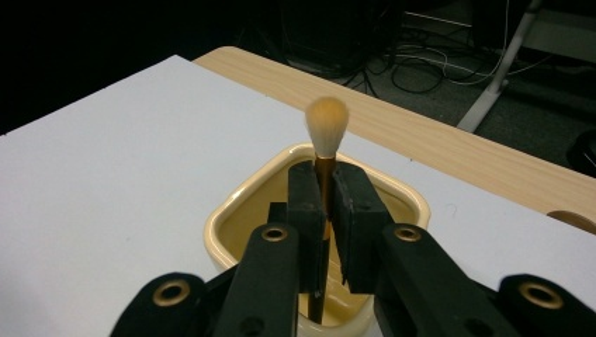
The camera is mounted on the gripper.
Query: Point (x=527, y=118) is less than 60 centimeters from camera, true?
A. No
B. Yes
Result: A
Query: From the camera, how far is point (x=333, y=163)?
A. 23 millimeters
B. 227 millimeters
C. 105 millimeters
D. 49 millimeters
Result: C
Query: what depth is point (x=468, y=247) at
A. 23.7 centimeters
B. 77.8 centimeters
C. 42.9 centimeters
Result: A
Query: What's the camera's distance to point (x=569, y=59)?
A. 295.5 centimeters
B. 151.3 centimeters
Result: B
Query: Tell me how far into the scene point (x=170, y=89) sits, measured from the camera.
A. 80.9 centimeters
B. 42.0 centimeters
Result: B
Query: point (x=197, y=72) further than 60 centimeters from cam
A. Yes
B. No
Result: B
